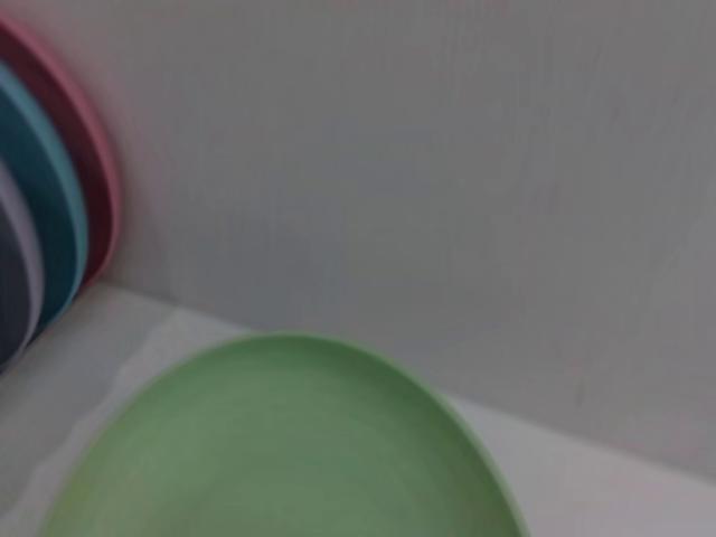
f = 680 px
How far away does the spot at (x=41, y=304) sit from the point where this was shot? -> 37.9 cm.
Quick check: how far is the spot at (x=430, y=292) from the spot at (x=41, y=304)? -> 21.5 cm.
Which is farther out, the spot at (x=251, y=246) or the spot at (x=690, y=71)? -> The spot at (x=251, y=246).
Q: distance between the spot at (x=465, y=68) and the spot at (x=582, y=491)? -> 23.6 cm.
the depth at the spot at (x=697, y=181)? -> 28.8 cm.
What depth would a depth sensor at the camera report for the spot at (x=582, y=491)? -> 37.4 cm.
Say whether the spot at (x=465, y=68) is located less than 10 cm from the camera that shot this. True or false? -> False.
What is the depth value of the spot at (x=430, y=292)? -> 37.4 cm.
